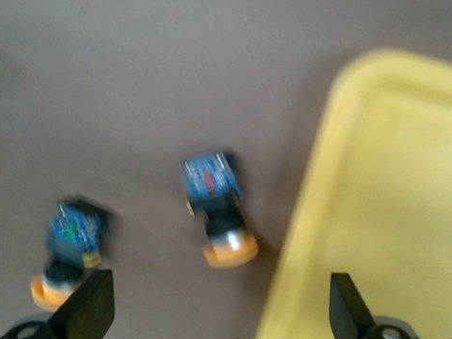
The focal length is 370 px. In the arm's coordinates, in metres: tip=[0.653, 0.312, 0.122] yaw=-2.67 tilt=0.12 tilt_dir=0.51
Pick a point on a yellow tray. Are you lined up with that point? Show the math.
Yellow tray: at (425, 197)
Where the gripper would land: (253, 205)
Offset right in the picture ≈ 0.125 m
Offset up in the picture ≈ 0.009 m
Picture right, in the arm's axes = (cos(yaw), sin(yaw)) = (cos(-2.67), sin(-2.67)) = (-0.891, -0.454)
Picture up, in the arm's axes = (-sin(yaw), cos(yaw)) = (0.454, -0.891)
Move = offset right × picture right + offset up × picture up = 0.125 × (-0.891, -0.454) + 0.009 × (0.454, -0.891) = (-0.107, -0.065) m
New position = tip + move = (0.653, 0.312) + (-0.107, -0.065) = (0.546, 0.247) m
Length of the move = √((-0.107)² + (-0.065)²) = 0.125 m
Lined up (within 0.02 m)? 0.125 ≥ 0.02, so no
